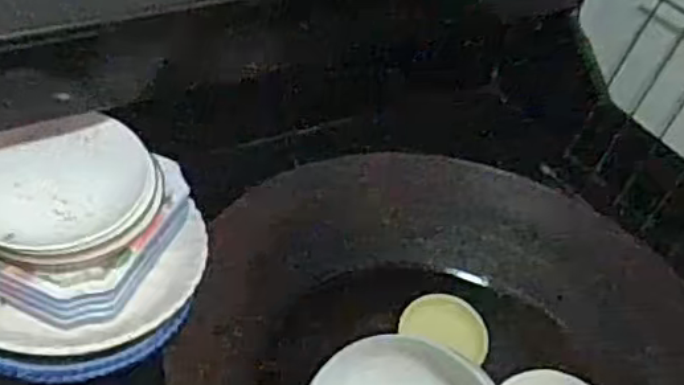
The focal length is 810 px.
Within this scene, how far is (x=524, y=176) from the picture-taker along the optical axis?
0.979m

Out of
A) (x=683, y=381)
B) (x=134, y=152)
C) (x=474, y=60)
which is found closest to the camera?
(x=134, y=152)

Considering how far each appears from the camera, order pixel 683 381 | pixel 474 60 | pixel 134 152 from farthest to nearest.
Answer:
pixel 474 60 → pixel 683 381 → pixel 134 152

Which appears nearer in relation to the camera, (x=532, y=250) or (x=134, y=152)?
(x=134, y=152)

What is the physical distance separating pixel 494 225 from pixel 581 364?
0.176 m

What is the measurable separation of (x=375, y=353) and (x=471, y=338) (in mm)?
193

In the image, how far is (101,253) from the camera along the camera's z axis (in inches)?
25.95

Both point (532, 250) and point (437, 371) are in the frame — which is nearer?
point (437, 371)

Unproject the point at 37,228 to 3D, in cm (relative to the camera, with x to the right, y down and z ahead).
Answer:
(-25.4, 3.0, 65.3)

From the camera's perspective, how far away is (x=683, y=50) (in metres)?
0.906

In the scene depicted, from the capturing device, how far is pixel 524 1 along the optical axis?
94.9 centimetres

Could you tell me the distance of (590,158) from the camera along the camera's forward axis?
951 mm

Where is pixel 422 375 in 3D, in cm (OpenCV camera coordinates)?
(6.7, 15.8, 73.9)

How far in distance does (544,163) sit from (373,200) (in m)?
0.197

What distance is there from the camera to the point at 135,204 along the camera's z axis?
26.96 inches

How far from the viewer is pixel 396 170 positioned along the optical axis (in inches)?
39.13

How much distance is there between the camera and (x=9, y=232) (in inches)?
25.39

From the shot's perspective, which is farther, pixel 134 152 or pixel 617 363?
pixel 617 363

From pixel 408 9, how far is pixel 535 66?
159mm

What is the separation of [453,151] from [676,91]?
242 millimetres

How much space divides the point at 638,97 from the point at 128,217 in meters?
0.601

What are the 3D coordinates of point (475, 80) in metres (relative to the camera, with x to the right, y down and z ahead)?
(0.151, -0.132, 0.970)

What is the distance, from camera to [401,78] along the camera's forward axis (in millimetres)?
969
